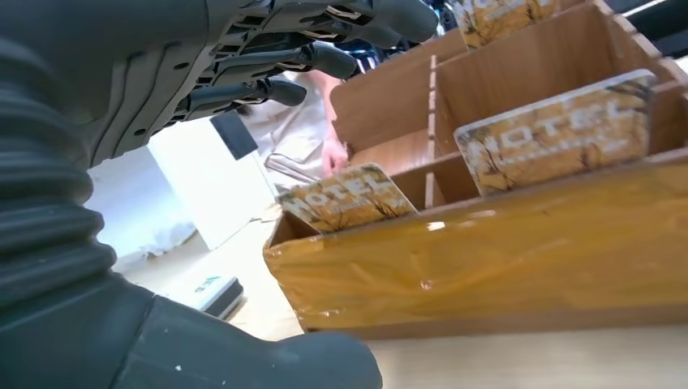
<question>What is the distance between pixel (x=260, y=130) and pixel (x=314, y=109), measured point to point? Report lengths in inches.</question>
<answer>~5.6 in</answer>
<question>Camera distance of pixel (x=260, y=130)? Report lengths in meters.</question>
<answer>0.856 m or so.</answer>
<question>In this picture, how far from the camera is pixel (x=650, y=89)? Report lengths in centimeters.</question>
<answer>9.1 cm from the camera.</answer>
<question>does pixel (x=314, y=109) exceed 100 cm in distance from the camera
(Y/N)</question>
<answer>N.</answer>
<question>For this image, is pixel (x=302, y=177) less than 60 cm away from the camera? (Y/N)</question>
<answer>N.</answer>
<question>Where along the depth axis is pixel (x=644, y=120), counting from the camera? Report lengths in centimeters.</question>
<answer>I'd estimate 9.7 cm.</answer>
